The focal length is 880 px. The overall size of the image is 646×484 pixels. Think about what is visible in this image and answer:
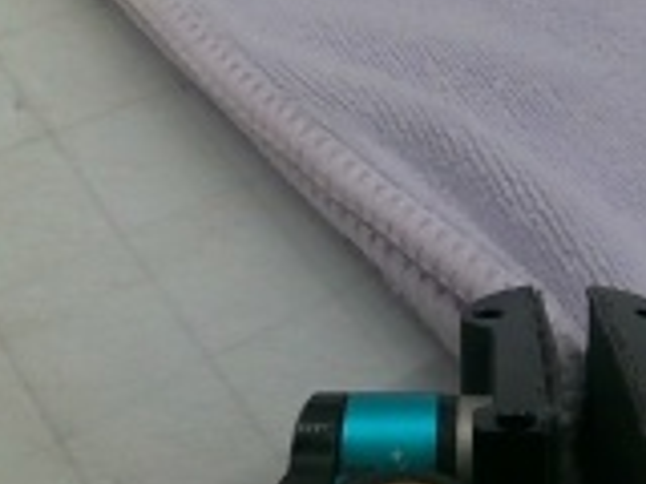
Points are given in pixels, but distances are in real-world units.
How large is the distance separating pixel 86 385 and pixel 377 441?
0.164 feet

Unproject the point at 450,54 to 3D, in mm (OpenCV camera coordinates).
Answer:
(23, -33, 157)

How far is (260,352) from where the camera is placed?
0.120 m

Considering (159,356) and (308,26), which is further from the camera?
(308,26)

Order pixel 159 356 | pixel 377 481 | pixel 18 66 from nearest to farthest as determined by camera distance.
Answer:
pixel 377 481 → pixel 159 356 → pixel 18 66

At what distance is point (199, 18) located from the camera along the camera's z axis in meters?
0.153

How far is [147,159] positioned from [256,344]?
3.7cm

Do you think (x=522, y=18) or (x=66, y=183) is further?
(x=522, y=18)

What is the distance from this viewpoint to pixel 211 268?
0.420 feet

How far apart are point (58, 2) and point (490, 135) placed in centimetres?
7.8

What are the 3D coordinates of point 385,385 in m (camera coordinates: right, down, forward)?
(0.008, 0.017, 0.106)

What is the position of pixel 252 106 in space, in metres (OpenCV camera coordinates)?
(-0.010, -0.020, 0.137)

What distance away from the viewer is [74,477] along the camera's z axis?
108mm

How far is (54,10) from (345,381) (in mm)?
86

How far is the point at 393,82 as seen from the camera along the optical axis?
0.149m

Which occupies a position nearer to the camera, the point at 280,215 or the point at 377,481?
the point at 377,481

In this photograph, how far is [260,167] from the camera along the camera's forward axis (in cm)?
13.8

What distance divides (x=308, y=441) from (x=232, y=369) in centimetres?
3.7

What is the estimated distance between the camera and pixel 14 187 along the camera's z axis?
0.447 ft

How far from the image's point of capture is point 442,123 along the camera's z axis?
134 millimetres

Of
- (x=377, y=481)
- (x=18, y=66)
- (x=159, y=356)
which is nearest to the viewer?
(x=377, y=481)

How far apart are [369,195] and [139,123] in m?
0.047

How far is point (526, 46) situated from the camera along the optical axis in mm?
160
